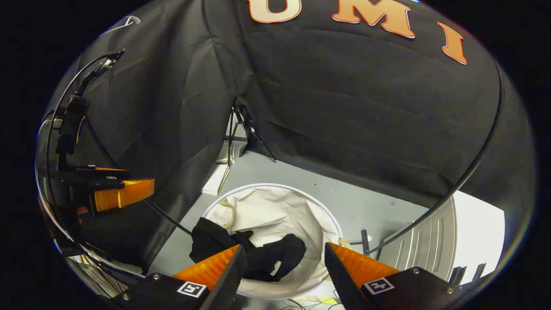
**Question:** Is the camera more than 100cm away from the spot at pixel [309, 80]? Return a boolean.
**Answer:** False

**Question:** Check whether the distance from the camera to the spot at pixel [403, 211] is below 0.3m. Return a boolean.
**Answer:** False

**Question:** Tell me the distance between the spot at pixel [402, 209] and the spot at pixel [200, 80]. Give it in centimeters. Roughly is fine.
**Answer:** 154cm.

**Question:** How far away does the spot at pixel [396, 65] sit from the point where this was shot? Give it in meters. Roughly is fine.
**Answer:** 0.50m.

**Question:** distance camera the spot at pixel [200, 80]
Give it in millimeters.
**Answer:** 868mm.

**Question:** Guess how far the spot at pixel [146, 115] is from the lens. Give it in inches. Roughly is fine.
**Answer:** 31in.

